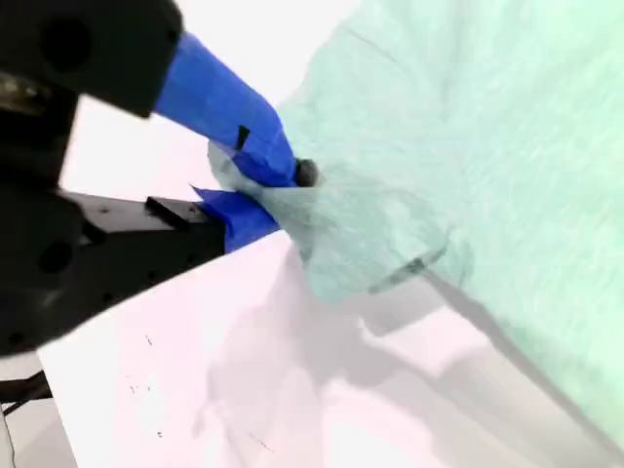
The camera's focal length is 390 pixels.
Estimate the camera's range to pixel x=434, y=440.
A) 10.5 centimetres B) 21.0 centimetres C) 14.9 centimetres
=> A) 10.5 centimetres
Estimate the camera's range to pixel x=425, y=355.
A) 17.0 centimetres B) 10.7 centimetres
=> B) 10.7 centimetres
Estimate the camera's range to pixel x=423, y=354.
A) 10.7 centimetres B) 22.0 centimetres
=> A) 10.7 centimetres
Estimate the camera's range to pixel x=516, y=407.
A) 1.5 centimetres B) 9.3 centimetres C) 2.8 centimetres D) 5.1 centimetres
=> B) 9.3 centimetres
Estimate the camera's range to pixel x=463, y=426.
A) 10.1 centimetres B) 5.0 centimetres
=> A) 10.1 centimetres
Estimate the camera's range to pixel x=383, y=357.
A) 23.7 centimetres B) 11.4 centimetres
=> B) 11.4 centimetres
